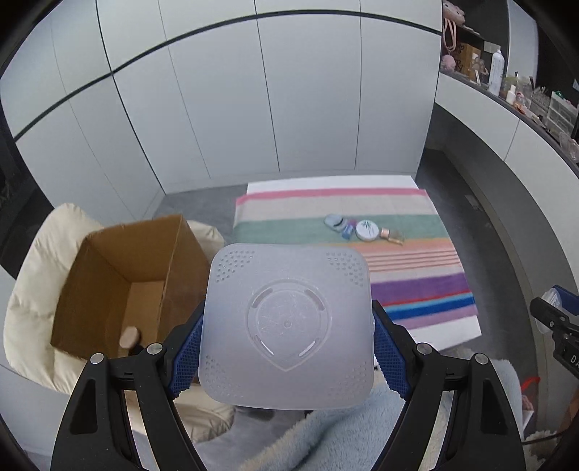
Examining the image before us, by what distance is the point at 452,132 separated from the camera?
4.480ft

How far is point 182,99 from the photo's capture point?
93.1 cm

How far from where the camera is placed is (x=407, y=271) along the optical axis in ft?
1.459

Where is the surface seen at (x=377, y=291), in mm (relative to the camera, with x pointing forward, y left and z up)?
(426, -183, -96)

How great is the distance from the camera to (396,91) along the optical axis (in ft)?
2.786

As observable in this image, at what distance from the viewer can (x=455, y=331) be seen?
0.344 meters

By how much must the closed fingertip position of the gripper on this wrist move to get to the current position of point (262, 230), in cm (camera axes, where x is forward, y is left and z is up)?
(42.3, 6.6, 7.0)

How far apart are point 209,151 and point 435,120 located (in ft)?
5.924

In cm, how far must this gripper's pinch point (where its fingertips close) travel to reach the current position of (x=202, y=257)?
34.7

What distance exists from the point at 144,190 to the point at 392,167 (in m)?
1.622

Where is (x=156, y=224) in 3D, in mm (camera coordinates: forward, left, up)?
(366, 248, 37)

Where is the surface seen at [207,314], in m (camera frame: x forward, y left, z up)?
(0.096, 0.038, -0.033)

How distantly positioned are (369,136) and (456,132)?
3.411ft

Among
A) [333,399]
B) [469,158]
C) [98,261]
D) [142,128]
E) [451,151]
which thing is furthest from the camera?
[451,151]

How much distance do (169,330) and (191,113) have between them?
1.190m

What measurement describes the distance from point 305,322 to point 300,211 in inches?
19.84

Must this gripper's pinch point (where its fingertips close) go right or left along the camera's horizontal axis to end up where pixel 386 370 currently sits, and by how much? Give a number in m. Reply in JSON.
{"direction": "right", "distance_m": 0.042}

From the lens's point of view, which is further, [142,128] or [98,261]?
[142,128]

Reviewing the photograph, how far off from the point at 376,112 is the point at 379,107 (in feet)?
0.113

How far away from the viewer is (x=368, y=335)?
0.300 ft

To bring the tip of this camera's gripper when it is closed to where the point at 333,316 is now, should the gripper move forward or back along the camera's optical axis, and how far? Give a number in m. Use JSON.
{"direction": "back", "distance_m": 0.035}

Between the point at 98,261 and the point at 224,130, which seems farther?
the point at 224,130

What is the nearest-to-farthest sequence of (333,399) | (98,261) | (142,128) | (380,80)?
(333,399) → (98,261) → (380,80) → (142,128)

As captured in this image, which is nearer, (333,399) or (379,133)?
(333,399)

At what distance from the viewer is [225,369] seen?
0.281 feet

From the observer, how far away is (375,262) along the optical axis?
18.45 inches

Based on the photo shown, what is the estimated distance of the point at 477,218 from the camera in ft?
3.551
